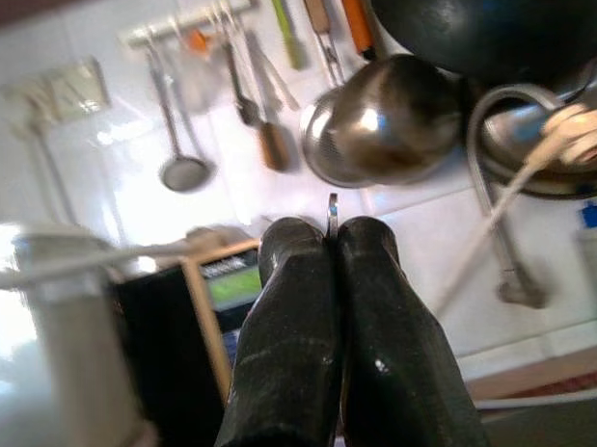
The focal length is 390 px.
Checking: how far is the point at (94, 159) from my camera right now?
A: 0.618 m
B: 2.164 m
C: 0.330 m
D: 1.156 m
A
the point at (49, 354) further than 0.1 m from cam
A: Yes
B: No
A
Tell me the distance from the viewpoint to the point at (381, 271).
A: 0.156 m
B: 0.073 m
B
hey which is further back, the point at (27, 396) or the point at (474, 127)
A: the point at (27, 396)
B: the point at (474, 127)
B
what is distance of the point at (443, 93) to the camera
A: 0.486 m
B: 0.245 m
A
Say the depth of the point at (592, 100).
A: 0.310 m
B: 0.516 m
B
